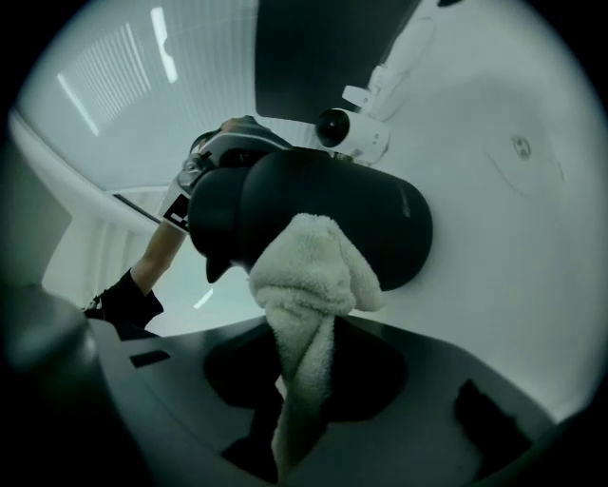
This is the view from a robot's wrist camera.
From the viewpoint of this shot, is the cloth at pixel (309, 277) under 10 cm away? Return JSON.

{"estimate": true}

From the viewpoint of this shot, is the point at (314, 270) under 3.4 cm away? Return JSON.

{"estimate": false}

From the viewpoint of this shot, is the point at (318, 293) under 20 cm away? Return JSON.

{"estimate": true}

